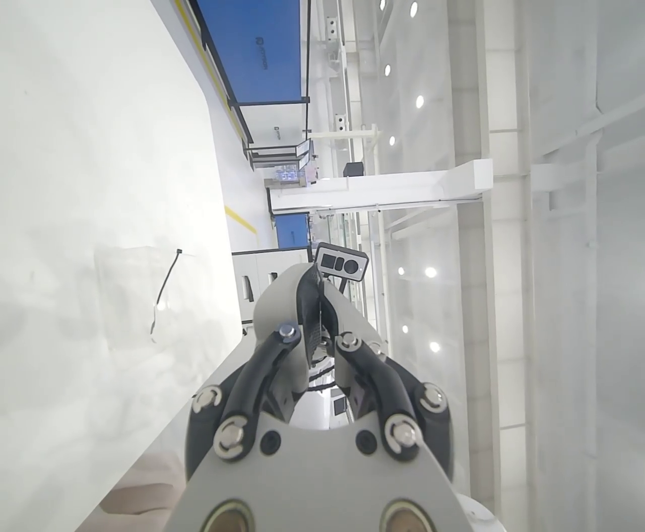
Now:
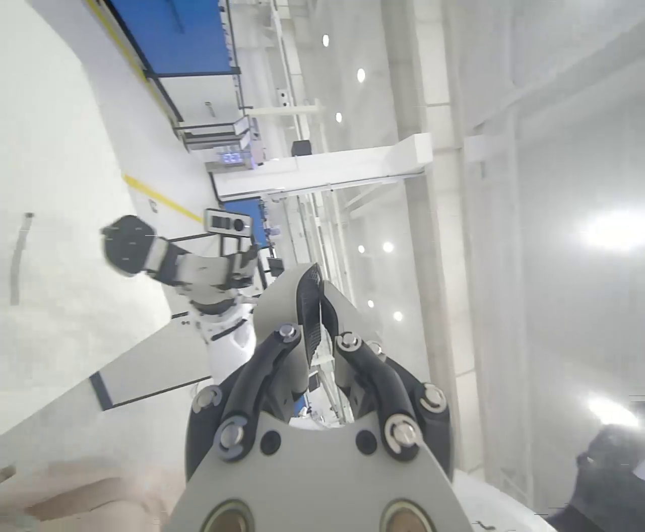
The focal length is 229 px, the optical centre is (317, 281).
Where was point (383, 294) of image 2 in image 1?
[420, 321]
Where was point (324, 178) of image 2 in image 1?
[373, 199]
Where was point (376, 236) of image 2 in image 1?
[419, 259]
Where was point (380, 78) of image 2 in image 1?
[440, 104]
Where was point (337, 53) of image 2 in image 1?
[398, 81]
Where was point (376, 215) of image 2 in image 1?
[423, 239]
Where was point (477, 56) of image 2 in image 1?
[550, 86]
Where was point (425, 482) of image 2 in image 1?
on the gripper
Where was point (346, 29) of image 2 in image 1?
[409, 58]
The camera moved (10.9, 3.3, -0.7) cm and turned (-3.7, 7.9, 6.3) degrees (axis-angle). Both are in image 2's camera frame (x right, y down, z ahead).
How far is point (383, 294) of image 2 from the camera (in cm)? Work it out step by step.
In image 1: (420, 321)
Lens distortion: small
With the camera's turn undone = (420, 321) rotated by (3.7, -7.9, -6.3) degrees = (386, 295)
Disparity in x = 386 - 383 = 3 px, too small to triangulate
Estimated depth ≈ 422.9 cm
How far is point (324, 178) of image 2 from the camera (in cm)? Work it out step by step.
In image 1: (373, 199)
Lens distortion: small
With the camera's turn undone = (373, 199) rotated by (3.7, -7.9, -6.3) degrees = (331, 180)
Disparity in x = 331 - 324 = 7 px, too small to triangulate
Estimated depth ≈ 299.3 cm
